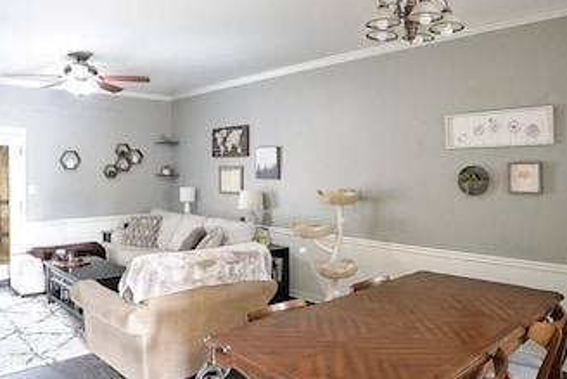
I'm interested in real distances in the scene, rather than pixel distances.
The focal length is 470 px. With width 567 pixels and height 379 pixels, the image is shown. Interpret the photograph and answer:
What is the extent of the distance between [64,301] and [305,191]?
2.91 metres

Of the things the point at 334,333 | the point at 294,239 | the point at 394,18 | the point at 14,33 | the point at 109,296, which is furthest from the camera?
the point at 294,239

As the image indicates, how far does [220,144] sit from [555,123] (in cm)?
423

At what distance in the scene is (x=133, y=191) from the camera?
736 cm

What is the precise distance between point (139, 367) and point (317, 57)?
3647 mm

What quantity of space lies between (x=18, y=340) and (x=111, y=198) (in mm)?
3220

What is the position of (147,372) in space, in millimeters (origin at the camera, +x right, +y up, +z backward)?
(-920, -1224, -3166)

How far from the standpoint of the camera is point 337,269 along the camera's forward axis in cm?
457

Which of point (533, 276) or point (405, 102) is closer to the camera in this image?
point (533, 276)

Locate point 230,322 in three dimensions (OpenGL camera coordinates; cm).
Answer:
(-42, -102, -365)

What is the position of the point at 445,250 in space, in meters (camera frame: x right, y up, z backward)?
(1.46, -0.54, -4.38)

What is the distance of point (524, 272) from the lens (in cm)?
394

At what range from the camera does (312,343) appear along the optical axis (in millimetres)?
2053

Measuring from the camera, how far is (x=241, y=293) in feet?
12.1

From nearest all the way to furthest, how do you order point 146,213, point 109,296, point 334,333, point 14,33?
point 334,333
point 109,296
point 14,33
point 146,213

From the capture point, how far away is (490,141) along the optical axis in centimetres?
405

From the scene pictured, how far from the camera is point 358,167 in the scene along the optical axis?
16.4ft

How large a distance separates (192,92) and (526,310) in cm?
578

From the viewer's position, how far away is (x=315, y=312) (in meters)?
2.50

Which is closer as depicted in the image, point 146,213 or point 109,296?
point 109,296

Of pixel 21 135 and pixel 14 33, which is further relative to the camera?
pixel 21 135

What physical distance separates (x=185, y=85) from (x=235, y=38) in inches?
101

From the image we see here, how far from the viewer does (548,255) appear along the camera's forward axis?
12.5 feet
